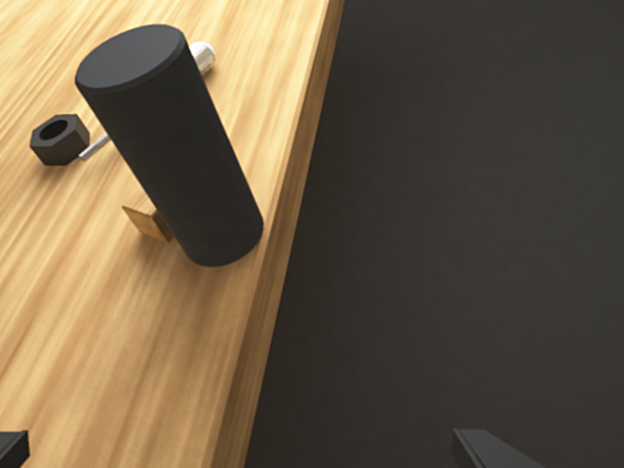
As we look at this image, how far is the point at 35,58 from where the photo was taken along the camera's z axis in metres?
0.351

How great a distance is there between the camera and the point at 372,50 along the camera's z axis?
4.783 ft

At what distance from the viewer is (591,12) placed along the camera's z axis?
4.405 feet

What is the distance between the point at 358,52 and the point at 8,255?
1.386m

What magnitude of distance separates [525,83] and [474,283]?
584mm

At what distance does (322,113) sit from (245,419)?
121.1cm

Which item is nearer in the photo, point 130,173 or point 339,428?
point 130,173

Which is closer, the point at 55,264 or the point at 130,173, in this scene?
the point at 55,264

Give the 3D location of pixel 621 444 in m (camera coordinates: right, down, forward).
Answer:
(0.416, 0.283, 0.705)

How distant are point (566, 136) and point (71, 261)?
1.101m

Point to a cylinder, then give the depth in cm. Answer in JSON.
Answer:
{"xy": [173, 140], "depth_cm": 14.3}

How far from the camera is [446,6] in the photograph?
152.1 centimetres

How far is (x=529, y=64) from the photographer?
1.261 metres

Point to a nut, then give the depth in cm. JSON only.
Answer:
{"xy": [61, 144], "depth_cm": 24.8}

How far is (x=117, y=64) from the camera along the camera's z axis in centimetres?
13.6

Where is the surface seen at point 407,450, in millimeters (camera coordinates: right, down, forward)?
(139, 320, 752)

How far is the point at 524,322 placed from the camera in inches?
33.18

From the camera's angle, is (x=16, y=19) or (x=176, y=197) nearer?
(x=176, y=197)

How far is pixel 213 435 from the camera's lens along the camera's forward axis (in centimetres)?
14.8
